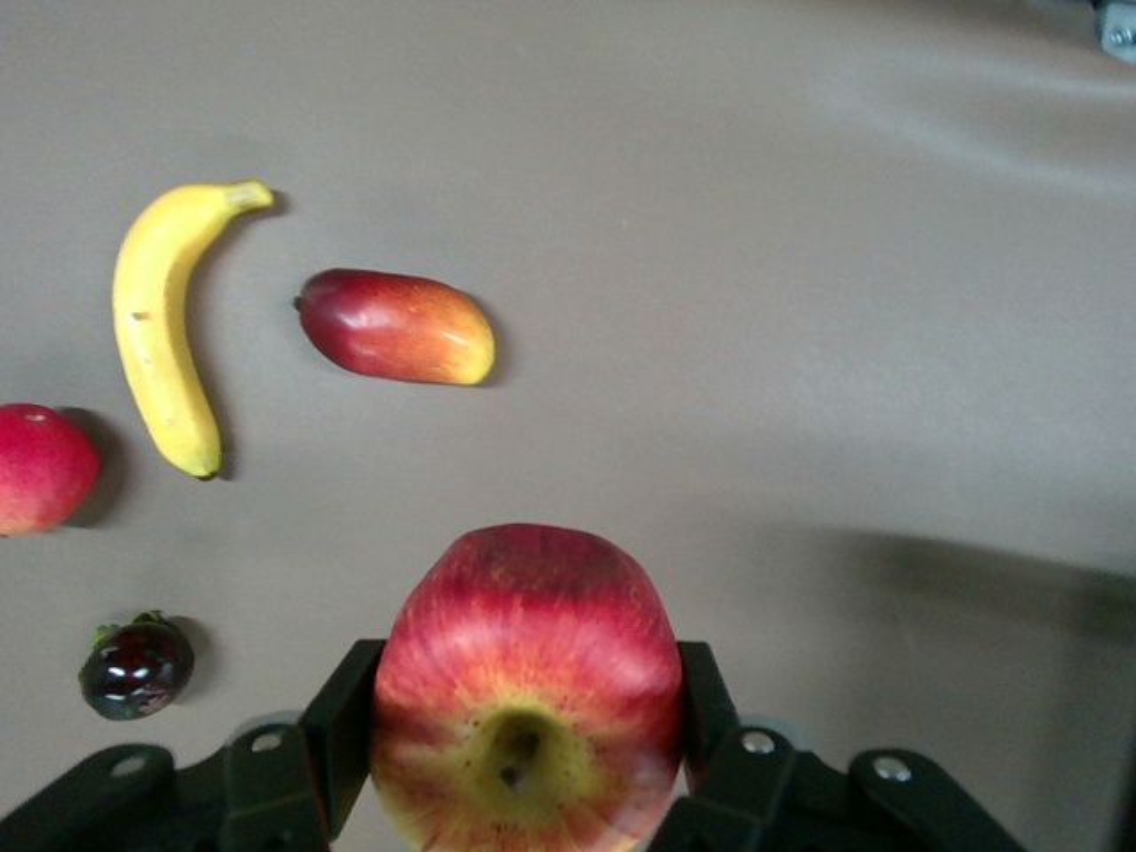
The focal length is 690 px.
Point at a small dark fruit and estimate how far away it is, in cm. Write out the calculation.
Position in the image: (137, 664)
Edge pixels: (114, 627), (156, 711)
Size in the image = sqrt((156 - 114)**2 + (711 - 627)**2) = 94 px
Real size ~ 6.0 cm
Distance from the camera = focal length * real size / size in the image = 690 * 6.0 / 94 = 44.0 cm
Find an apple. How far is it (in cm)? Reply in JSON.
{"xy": [529, 623], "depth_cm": 13.0}
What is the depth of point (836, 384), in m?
0.461
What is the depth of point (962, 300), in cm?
45.8
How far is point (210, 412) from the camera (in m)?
0.445
